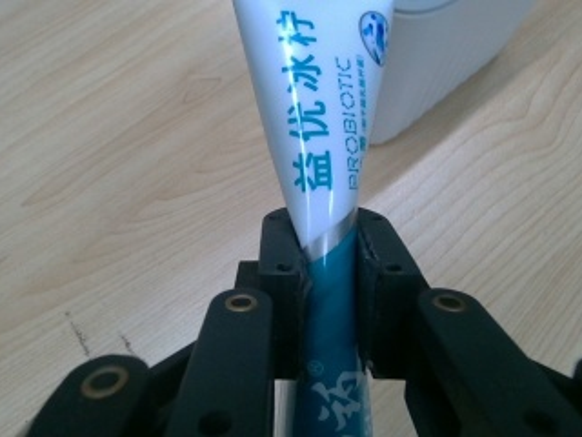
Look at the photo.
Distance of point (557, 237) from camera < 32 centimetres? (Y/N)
Y.

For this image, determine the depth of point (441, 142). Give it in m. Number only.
0.260

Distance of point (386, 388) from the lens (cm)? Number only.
21.1

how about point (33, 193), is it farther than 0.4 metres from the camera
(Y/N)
N.

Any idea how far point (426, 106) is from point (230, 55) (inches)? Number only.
5.7

